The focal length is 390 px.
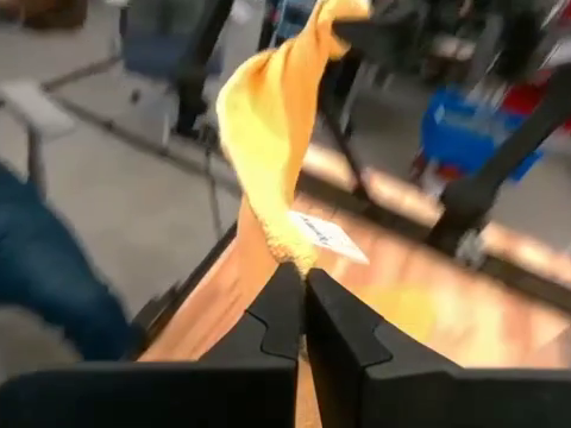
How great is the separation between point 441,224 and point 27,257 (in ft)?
2.798

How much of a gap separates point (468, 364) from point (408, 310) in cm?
11.7

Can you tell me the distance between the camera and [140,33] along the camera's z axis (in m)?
1.936

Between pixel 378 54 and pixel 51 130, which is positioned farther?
pixel 51 130

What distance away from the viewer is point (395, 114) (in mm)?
2975

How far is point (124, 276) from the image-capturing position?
149.8 centimetres

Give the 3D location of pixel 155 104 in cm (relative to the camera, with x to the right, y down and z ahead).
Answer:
(-83.5, -70.3, 242.0)

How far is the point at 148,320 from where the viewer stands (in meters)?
0.516

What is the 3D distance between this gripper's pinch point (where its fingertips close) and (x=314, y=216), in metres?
0.679

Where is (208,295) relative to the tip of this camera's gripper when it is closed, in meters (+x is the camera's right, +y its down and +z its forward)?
(-0.126, 0.109, 0.492)

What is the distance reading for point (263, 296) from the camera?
0.083 m

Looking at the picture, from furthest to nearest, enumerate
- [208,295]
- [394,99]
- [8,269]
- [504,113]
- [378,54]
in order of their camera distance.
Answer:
[394,99], [504,113], [8,269], [208,295], [378,54]

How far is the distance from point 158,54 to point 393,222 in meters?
1.579

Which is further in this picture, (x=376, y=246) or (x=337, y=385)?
(x=376, y=246)

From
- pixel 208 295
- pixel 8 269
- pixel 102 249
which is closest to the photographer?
pixel 208 295

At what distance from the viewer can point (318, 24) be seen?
0.256m

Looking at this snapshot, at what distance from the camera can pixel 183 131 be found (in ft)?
2.817

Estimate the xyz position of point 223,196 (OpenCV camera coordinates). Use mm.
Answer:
(-321, -88, 1955)

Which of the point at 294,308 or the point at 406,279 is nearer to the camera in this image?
the point at 294,308

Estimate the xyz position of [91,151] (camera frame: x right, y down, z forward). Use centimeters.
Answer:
(-103.5, -33.2, 198.9)

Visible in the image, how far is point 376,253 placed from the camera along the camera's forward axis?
75.2 cm

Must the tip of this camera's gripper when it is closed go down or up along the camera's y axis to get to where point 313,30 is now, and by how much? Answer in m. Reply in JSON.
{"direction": "up", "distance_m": 0.140}

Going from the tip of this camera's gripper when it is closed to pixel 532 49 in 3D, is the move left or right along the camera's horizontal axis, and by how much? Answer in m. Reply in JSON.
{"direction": "right", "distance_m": 0.253}

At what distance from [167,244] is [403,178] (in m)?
1.466

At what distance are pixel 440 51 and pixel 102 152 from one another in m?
2.006

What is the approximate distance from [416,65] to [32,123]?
2.952ft

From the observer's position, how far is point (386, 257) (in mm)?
750
